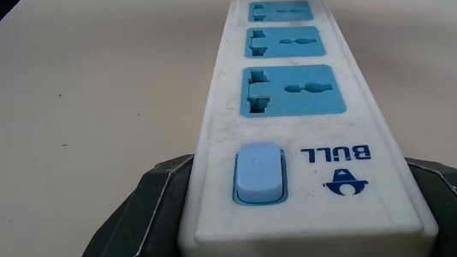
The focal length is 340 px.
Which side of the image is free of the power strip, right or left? Left
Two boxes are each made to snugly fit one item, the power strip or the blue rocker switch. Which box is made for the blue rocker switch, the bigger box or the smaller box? The smaller box
